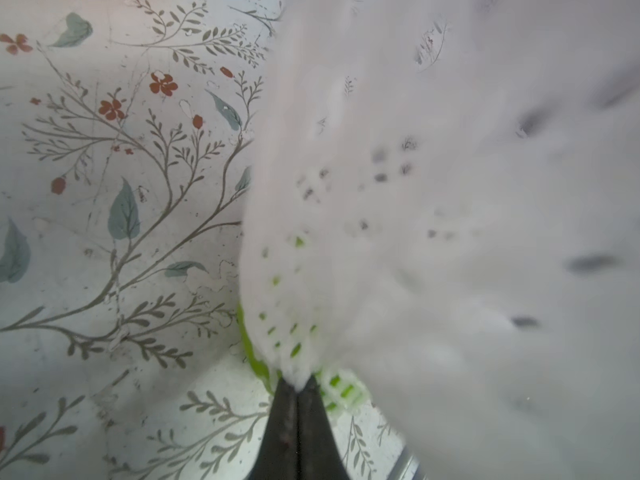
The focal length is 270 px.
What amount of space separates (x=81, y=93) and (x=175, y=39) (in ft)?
0.231

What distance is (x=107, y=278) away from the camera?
0.121 m

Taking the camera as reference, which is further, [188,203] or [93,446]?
[188,203]

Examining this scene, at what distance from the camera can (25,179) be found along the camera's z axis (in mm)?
113

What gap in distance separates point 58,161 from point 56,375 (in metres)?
0.093

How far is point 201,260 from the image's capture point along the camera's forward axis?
14.5cm

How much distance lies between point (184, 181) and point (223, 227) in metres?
0.034

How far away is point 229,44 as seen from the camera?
0.193m

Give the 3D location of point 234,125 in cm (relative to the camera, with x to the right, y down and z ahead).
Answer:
(-5.9, -7.3, 17.8)

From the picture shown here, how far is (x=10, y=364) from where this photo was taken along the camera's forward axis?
9.7cm

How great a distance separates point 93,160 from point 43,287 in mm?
62

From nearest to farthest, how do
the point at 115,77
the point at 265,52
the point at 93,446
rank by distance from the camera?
the point at 93,446 < the point at 115,77 < the point at 265,52

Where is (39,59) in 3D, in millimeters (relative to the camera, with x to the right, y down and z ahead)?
(-146, -88, 127)

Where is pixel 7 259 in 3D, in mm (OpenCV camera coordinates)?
(-133, 8, 104)

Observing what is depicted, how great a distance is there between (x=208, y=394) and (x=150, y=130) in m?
0.139

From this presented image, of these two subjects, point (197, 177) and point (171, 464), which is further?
point (197, 177)

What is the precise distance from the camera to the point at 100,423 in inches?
4.24

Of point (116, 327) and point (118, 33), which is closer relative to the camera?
point (116, 327)

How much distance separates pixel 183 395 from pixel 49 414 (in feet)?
0.164

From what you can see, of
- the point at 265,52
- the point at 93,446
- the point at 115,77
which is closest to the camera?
the point at 93,446

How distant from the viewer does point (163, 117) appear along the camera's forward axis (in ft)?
0.505

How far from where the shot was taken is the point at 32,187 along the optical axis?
0.114 m

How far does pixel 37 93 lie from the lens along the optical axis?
124mm
